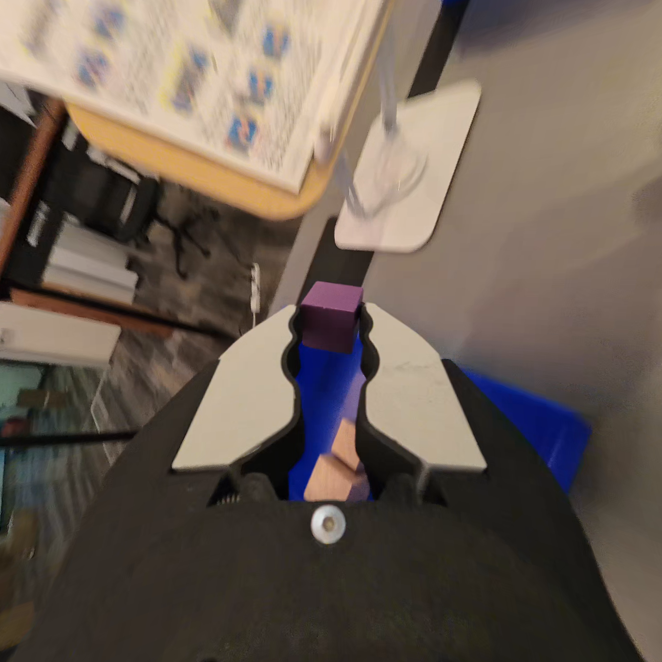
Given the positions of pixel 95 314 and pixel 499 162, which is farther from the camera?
pixel 95 314

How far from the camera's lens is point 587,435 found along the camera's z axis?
0.624ft

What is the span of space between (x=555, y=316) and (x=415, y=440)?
10.65 inches

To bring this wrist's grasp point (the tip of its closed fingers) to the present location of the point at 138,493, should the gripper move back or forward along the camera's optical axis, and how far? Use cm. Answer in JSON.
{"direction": "back", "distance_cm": 8.6}

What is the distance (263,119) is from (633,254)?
33.9 cm

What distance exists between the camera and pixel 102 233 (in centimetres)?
208.4

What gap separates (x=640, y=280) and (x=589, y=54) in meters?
0.252

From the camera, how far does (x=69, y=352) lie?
3.071m

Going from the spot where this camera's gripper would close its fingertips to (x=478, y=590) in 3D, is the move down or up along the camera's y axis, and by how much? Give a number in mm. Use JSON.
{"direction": "down", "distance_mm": 49}

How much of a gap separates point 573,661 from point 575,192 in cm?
35.7

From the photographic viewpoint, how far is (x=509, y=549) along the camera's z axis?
4.6 centimetres

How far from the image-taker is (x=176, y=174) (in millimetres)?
246

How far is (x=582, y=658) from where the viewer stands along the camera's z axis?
36 millimetres

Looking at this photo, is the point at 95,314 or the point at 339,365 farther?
the point at 95,314

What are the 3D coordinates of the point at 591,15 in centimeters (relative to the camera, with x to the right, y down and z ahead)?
(27.7, -33.5, 29.5)

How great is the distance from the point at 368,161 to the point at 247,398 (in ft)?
1.551

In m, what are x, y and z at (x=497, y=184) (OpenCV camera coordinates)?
(0.190, -0.167, 0.316)

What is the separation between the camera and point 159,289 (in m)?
2.918

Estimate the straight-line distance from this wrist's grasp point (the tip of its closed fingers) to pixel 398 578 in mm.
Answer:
111

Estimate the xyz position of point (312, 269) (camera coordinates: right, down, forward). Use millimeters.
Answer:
(-31, -105, 476)

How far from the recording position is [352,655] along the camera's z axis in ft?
0.119

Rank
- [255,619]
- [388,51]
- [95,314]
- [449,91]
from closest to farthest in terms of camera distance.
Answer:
1. [255,619]
2. [388,51]
3. [449,91]
4. [95,314]

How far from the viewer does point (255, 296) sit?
5.486ft

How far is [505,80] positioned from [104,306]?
71.01 inches

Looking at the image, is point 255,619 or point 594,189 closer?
point 255,619

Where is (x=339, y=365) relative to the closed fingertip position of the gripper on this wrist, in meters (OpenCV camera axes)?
(0.011, 0.060, 0.253)

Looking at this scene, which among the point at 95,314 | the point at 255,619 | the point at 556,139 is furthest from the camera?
the point at 95,314
